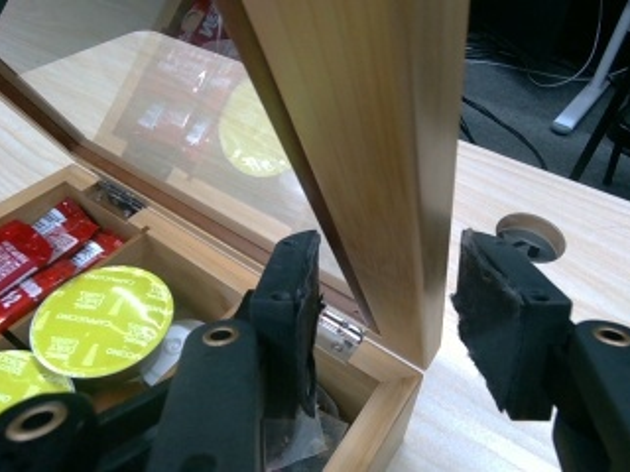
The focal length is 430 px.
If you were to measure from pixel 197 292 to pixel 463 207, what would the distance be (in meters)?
0.21

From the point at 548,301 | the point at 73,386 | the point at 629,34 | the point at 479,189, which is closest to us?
the point at 548,301

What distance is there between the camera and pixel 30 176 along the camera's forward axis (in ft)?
1.24

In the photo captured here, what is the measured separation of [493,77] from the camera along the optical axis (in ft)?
5.70

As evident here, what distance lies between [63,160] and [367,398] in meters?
0.35

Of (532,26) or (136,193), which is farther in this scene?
(532,26)

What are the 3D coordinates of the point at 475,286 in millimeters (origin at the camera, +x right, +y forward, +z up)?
(33, 87, -10)

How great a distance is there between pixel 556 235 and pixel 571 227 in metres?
0.02

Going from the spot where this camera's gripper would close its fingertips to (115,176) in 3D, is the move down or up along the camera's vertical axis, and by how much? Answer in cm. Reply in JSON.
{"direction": "up", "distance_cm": 3.9}

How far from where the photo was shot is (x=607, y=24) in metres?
1.51

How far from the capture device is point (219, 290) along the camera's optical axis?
0.20 meters

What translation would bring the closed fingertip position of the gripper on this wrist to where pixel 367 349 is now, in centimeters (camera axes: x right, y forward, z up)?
(0.2, 5.8, -3.9)

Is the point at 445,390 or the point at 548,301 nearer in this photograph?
the point at 548,301

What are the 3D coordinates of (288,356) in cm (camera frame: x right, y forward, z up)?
(-0.4, 7.2, -2.0)

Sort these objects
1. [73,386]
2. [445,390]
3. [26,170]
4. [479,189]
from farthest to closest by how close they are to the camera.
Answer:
[26,170] > [479,189] > [445,390] > [73,386]

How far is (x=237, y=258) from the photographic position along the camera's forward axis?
0.662 feet

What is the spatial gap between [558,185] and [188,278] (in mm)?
300

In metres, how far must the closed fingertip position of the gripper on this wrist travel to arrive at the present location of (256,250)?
0.10

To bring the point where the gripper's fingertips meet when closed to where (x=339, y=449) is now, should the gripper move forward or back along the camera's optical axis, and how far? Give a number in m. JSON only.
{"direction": "forward", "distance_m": 0.033}

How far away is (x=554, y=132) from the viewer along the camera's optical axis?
1460mm

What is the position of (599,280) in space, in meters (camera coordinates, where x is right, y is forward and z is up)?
(0.193, 0.273, -0.030)

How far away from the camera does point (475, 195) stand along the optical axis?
1.104ft

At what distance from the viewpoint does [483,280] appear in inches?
3.25

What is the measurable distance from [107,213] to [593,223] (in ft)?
1.09

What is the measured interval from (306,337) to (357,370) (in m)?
0.09

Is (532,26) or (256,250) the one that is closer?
(256,250)

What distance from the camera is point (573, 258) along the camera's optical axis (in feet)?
0.94
